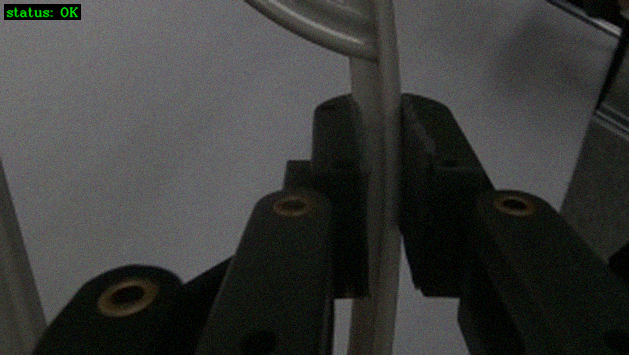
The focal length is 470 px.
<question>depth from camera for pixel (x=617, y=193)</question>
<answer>1.165 m</answer>
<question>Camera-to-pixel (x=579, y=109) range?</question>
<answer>0.421 m</answer>
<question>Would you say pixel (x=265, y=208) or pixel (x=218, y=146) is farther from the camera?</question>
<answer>pixel (x=218, y=146)</answer>
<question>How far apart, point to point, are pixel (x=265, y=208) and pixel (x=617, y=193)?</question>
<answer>1.348 m</answer>
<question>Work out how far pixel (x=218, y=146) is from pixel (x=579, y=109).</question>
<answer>0.329 m</answer>
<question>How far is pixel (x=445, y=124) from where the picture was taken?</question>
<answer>0.098 m</answer>
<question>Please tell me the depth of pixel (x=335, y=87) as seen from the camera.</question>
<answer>0.390 m</answer>
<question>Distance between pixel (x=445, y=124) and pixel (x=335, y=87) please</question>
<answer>0.298 m</answer>
